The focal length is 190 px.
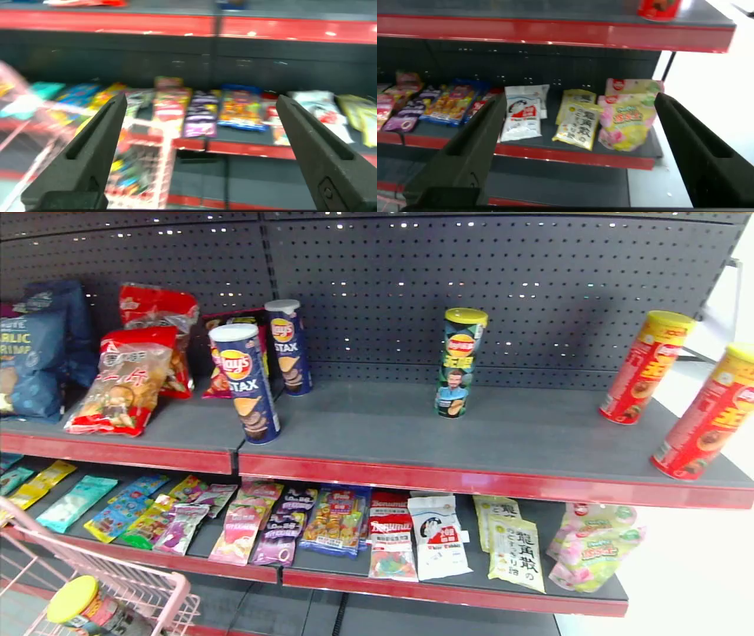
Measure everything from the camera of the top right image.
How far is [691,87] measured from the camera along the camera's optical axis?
5.409 ft

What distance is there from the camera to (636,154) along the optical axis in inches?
25.18

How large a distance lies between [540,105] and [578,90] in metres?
0.190

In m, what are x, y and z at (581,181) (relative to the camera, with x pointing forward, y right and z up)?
(0.976, 0.072, -0.368)

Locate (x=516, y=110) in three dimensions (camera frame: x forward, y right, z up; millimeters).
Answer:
(704, -183, -11)

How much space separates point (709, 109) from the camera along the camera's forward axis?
151.7cm

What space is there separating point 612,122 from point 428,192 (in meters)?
0.545

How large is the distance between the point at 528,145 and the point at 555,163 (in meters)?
0.420

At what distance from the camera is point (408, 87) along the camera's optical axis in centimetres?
86.3

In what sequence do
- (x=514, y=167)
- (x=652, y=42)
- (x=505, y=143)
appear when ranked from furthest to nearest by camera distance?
(x=514, y=167) → (x=505, y=143) → (x=652, y=42)

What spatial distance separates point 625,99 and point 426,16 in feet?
1.592

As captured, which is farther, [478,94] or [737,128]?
[737,128]

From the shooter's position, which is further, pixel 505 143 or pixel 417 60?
pixel 417 60

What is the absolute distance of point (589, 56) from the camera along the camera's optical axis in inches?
28.46

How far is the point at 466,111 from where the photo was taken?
2.396 ft

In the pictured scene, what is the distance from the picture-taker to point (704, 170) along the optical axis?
0.266 ft

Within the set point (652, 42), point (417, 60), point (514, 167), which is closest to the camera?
point (652, 42)

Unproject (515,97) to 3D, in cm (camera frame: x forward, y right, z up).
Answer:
(74.0, -19.4, 3.8)

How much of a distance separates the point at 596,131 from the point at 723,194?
2.043 ft

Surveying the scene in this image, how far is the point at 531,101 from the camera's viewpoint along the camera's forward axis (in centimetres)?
73.0

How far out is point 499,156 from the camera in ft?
3.458

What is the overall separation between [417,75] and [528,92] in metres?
0.566

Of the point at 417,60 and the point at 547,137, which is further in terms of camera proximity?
the point at 417,60
